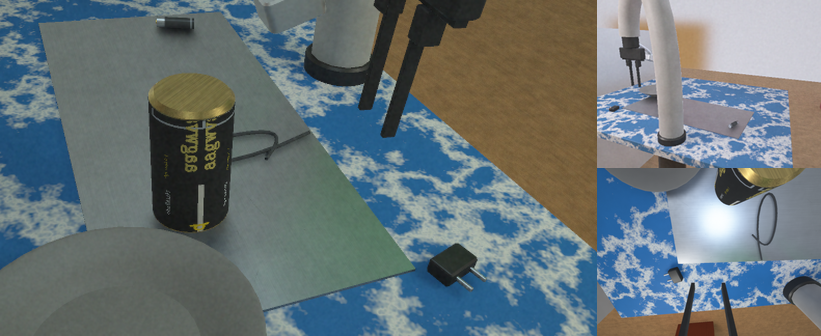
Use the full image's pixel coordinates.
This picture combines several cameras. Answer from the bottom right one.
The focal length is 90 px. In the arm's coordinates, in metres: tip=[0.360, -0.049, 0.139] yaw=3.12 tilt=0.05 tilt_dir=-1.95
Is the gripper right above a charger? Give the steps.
Charger: at (674, 275)
Going straight down, the gripper lands at: (707, 255)
Offset right in the picture ≈ -0.081 m
Offset up in the picture ≈ -0.048 m
Picture right, in the arm's axes = (cos(yaw), sin(yaw)) = (cos(3.12), sin(3.12)) = (-1.000, 0.022)
Picture up, in the arm's axes = (-sin(yaw), cos(yaw)) = (-0.022, -1.000)
Move = offset right · picture right + offset up · picture up = -0.081 · (-1.000, 0.022) + (-0.048) · (-0.022, -1.000) = (0.082, 0.046) m
New position = tip + move = (0.360, -0.049) + (0.082, 0.046) = (0.442, -0.003) m
Distance to move = √(0.082² + 0.046²) = 0.094 m
Lined up (within 0.02 m)? 0.094 ≥ 0.02, so no
